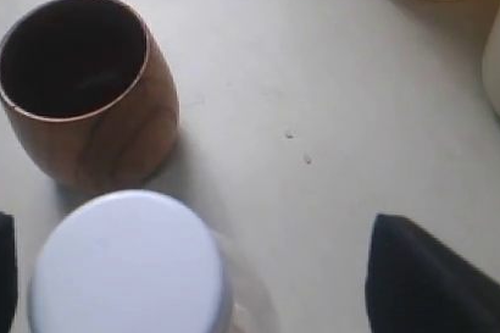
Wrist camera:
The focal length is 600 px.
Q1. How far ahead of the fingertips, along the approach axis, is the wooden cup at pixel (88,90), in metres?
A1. 0.176 metres

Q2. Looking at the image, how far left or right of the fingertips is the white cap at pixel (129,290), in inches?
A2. 0.5 inches to the left

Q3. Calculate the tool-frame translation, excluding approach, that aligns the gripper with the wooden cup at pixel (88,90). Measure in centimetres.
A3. 5.1 centimetres to the left and 2.9 centimetres down

